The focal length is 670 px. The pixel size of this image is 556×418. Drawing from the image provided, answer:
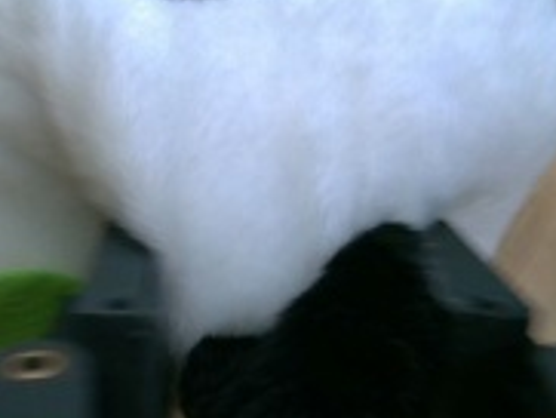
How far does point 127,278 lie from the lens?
0.081 meters

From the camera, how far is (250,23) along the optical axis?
105 millimetres

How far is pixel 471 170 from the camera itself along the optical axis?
11.1 cm

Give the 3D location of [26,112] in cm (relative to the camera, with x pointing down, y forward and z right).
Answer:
(-1.5, 9.9, -3.8)

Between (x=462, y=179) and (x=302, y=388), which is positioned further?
(x=462, y=179)

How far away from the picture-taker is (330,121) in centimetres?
10.5

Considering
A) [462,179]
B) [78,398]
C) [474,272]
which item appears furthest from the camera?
[462,179]

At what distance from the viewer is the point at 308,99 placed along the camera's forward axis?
10.4 cm

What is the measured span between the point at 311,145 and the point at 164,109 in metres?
0.023

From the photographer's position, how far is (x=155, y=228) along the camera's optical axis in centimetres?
8.8

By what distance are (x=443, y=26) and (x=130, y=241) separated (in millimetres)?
60

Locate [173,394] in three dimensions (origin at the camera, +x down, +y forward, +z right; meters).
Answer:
(0.025, 0.087, -0.014)

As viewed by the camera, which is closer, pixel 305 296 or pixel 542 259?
pixel 305 296

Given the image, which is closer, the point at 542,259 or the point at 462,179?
the point at 462,179

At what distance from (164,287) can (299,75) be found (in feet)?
0.130

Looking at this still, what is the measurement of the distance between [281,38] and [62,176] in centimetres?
4.0

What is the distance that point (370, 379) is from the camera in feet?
0.268

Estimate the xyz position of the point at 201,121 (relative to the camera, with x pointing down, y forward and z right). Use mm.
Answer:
(-13, 102, -12)

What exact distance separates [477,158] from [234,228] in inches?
1.87

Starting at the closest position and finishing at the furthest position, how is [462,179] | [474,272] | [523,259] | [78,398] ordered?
[78,398], [474,272], [462,179], [523,259]

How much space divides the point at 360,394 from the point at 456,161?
0.145ft

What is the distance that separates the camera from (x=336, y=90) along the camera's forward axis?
0.105 meters

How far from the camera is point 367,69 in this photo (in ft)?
0.349
